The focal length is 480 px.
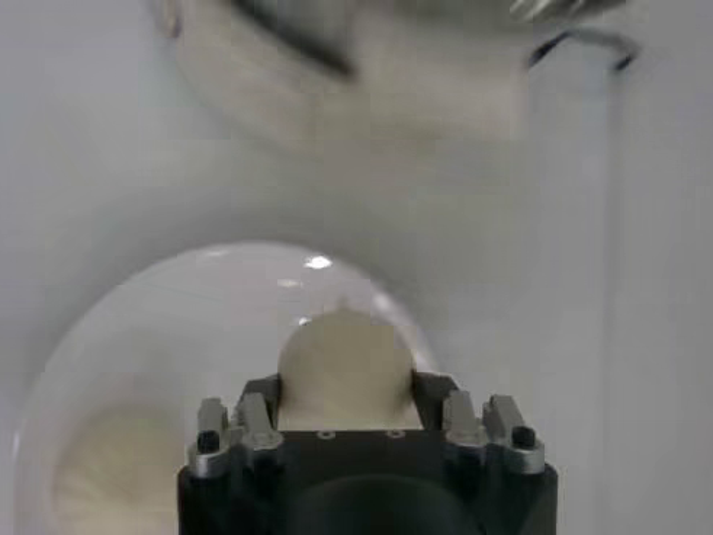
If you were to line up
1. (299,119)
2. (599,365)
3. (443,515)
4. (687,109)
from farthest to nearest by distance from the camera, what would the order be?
1. (687,109)
2. (599,365)
3. (299,119)
4. (443,515)

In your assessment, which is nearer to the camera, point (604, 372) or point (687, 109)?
point (604, 372)

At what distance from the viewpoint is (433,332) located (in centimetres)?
41.7

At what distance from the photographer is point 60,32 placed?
32.6 cm

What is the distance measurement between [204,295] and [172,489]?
0.461 ft

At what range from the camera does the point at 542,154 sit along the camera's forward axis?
18.57 inches

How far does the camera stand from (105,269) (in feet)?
1.07

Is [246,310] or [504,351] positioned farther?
[504,351]

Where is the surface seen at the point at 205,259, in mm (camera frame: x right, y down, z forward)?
(-106, -5, 327)

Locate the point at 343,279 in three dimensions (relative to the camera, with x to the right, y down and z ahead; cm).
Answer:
(-1.1, 1.0, 36.8)

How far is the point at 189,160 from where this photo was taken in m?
0.35

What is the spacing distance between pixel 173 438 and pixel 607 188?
0.47 metres

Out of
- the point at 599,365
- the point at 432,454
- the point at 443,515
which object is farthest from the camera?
the point at 599,365

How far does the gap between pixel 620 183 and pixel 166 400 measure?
18.75 inches

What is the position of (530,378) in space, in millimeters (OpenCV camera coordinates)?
(161, 103, 452)

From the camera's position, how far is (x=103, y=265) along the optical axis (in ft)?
1.07

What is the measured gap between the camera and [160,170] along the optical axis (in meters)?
0.34

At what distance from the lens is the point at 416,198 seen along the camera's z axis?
419 mm

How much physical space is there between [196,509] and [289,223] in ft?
0.88

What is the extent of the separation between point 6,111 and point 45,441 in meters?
0.22

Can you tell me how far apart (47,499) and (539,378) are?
40.9 centimetres

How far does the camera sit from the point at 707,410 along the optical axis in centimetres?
53.2

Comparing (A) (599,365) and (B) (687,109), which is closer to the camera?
(A) (599,365)
